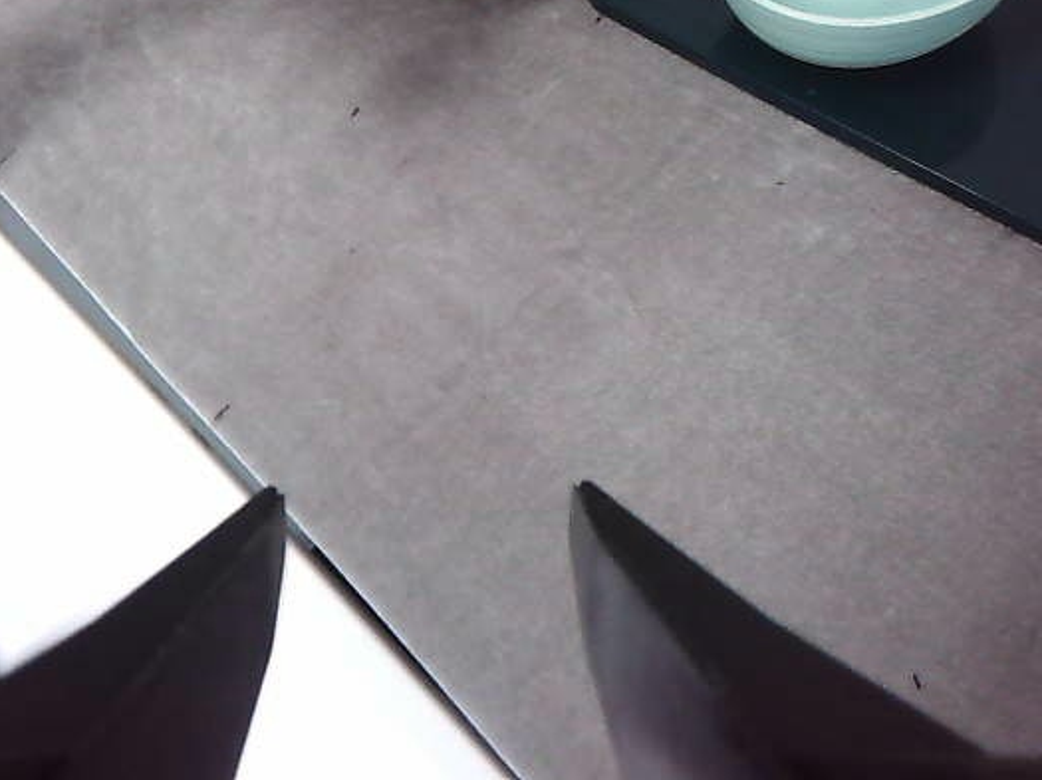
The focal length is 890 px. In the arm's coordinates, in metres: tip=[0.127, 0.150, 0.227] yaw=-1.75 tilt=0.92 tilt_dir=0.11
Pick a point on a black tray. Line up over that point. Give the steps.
Black tray: pixel (951, 116)
Spot straight below the gripper: (641, 676)
Offset right in the picture ≈ 0.138 m
Offset up in the picture ≈ 0.194 m
Picture right, in the arm's axes = (cos(yaw), sin(yaw)) = (cos(-1.75), sin(-1.75)) = (-0.178, -0.984)
Picture up, in the arm's axes = (-sin(yaw), cos(yaw)) = (0.984, -0.178)
Move = offset right × picture right + offset up × picture up = 0.138 × (-0.178, -0.984) + 0.194 × (0.984, -0.178) = (0.166, -0.170) m
New position = tip + move = (0.127, 0.150) + (0.166, -0.170) = (0.293, -0.020) m
Length of the move = √(0.166² + (-0.170)²) = 0.238 m
Lined up before moving (within 0.02 m)? 0.238 ≥ 0.02, so no
